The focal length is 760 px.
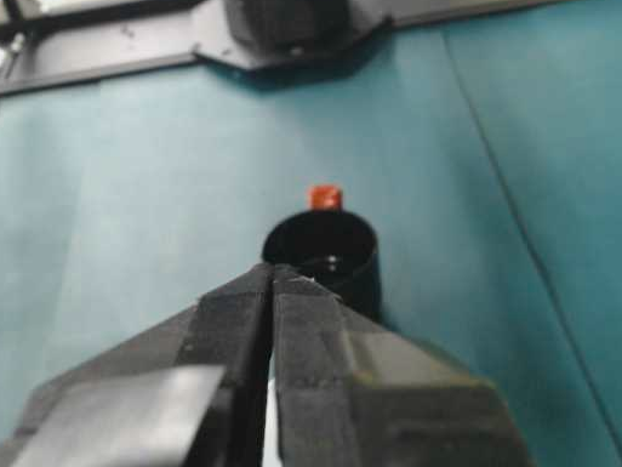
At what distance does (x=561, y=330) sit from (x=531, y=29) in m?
0.410

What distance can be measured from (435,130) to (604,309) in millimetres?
241

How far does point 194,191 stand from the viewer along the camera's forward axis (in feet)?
2.084

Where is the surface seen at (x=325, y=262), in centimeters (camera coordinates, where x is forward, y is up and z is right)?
(47.2, -1.8, 0.9)

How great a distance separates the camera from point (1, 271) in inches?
23.20

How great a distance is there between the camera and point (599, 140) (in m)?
0.610

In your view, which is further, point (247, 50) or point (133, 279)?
point (247, 50)

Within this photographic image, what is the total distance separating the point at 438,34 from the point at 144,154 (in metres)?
0.324

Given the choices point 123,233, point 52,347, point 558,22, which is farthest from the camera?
point 558,22

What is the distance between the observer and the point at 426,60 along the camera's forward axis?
0.752 m

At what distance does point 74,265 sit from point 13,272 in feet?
0.163

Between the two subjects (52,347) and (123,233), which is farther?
(123,233)

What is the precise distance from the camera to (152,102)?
0.765m

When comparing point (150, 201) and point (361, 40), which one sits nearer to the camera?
point (150, 201)

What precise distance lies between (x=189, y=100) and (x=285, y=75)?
9.8 centimetres

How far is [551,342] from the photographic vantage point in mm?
454

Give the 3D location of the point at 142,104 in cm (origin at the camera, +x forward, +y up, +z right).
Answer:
(76.4, 12.8, -16.7)

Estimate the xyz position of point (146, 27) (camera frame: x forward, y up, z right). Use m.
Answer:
(0.917, 0.245, -0.196)

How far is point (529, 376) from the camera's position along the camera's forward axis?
0.437m

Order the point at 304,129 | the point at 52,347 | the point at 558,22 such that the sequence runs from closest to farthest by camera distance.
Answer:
the point at 52,347 → the point at 304,129 → the point at 558,22

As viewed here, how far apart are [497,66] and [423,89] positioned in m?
0.078

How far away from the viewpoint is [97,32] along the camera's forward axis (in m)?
0.929

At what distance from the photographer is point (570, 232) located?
1.739 ft
